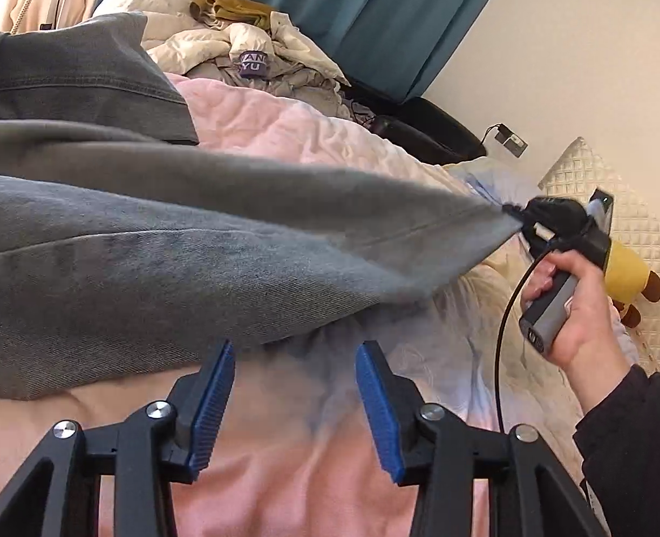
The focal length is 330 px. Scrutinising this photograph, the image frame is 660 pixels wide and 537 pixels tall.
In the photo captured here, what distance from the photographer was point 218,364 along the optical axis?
9.7 cm

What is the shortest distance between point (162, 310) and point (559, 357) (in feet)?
1.051

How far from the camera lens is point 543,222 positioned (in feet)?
1.107

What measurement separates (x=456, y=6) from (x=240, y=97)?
5.585 feet

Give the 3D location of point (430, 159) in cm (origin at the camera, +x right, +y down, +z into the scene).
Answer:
(37.0, -38.8, 111.7)

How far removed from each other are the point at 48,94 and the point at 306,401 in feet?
1.033

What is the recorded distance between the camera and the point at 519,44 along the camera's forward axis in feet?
3.925

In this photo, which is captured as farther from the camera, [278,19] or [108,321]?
[278,19]

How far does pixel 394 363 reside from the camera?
252mm

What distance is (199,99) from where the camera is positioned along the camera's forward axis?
1.185ft

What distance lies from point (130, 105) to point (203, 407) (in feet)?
0.965

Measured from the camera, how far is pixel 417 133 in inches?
41.63

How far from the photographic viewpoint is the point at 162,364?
14.6 cm

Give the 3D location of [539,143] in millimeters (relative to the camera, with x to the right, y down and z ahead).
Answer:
(962, -548, 1199)

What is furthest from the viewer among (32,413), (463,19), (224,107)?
(463,19)

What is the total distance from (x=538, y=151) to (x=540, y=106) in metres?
0.227

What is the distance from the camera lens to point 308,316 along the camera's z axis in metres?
0.197

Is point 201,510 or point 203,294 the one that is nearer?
point 201,510

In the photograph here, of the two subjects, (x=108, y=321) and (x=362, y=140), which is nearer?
(x=108, y=321)

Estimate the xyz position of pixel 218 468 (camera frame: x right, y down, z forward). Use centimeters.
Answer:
(-4.9, 9.4, 12.8)

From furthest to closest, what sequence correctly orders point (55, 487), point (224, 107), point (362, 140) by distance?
point (362, 140)
point (224, 107)
point (55, 487)

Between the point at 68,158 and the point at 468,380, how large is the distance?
37.1cm

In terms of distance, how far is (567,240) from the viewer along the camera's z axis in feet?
0.961
